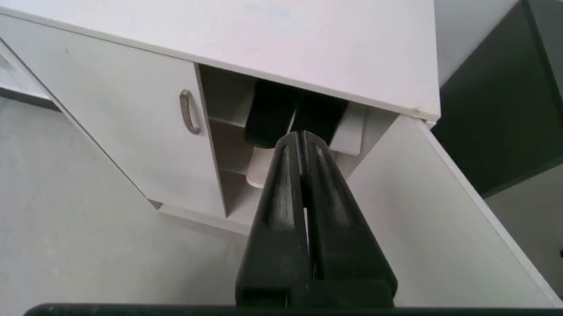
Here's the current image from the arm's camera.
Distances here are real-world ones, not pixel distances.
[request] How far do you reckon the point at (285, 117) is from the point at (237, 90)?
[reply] Around 113 millimeters, point to point.
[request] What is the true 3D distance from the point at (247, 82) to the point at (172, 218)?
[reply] Around 595 millimeters.
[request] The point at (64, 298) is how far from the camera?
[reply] The point at (64, 298) sits about 839 millimeters away.
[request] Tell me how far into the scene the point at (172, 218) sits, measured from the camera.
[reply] Depth: 965 millimeters.
